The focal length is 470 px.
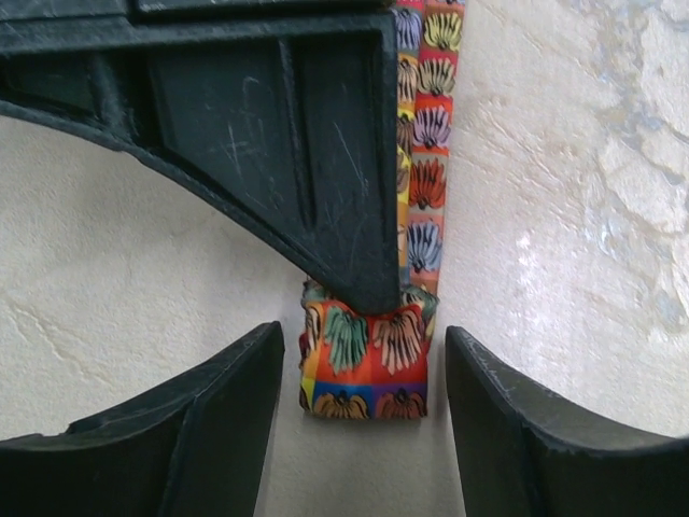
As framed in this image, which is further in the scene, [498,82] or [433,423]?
[498,82]

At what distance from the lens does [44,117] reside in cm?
9.9

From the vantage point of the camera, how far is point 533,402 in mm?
84

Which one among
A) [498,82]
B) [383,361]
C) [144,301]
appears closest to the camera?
[383,361]

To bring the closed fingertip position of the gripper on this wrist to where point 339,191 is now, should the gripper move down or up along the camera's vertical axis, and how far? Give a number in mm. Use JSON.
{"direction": "up", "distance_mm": 40}

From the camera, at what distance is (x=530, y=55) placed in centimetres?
18.9

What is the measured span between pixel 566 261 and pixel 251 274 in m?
0.114

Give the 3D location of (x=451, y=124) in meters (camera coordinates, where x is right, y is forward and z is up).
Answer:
(0.042, 0.180, 0.053)

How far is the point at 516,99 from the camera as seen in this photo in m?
0.183

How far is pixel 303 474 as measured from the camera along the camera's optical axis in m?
0.147

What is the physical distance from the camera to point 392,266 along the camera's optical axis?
119 millimetres

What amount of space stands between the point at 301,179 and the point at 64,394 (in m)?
0.109

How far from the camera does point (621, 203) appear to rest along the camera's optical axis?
0.171m

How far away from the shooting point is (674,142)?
179 millimetres

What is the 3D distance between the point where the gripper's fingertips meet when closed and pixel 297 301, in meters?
0.027

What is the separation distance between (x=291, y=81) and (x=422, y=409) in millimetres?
97

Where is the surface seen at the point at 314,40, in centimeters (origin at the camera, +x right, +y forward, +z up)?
(-0.6, 9.1, 4.2)

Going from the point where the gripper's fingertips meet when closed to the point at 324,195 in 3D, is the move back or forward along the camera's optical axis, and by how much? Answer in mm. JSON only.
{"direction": "back", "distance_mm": 39}

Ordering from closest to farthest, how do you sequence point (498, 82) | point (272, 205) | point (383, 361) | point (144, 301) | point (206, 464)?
point (206, 464)
point (272, 205)
point (383, 361)
point (144, 301)
point (498, 82)

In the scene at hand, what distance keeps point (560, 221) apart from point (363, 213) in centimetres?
9.7

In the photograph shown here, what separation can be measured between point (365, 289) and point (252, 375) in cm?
3.5

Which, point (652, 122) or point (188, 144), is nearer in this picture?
point (188, 144)

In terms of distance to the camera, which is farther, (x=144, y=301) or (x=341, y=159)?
(x=144, y=301)

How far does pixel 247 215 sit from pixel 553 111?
13.8cm

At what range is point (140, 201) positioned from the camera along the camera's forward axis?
17.1 centimetres

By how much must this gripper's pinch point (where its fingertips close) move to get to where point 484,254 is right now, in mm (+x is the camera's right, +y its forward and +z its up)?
(46, 18, 26)

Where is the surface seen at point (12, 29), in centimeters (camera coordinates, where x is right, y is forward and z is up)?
(-5.8, 8.6, 4.0)
